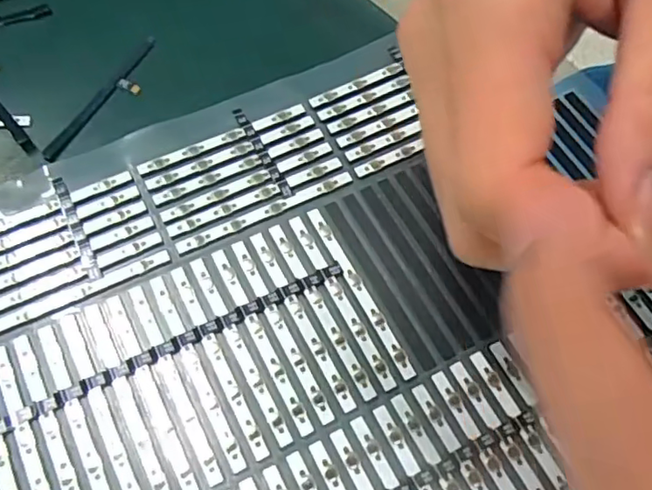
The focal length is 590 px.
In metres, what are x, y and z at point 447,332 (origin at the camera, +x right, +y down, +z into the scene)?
(0.036, 0.026, 0.173)

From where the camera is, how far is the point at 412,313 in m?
0.176

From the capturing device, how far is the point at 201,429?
6.19 inches

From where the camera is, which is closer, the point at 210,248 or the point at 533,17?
the point at 533,17

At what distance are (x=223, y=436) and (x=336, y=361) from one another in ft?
0.120

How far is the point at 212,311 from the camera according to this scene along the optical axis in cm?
17.1

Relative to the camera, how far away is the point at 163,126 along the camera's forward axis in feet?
0.668

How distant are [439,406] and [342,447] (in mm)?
29

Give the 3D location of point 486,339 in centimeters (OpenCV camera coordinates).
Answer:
(4.7, 2.8, 17.3)

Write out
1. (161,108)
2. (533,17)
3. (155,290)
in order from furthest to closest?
(161,108), (155,290), (533,17)

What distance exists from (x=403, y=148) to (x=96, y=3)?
135mm

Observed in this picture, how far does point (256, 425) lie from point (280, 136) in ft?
0.317

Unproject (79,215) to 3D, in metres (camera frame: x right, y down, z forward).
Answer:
(-0.077, -0.009, 0.184)

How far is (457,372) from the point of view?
16.7cm

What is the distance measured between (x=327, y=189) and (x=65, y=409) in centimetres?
10.0

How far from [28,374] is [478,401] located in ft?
0.406

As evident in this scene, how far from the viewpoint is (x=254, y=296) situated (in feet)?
0.571

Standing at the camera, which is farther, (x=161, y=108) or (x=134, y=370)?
(x=161, y=108)

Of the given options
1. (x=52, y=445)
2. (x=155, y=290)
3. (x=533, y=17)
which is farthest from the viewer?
(x=155, y=290)

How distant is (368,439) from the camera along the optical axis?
0.158 meters

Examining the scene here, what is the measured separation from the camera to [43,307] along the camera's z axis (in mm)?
169

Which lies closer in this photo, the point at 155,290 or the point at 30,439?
the point at 30,439

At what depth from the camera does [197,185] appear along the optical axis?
7.52 inches
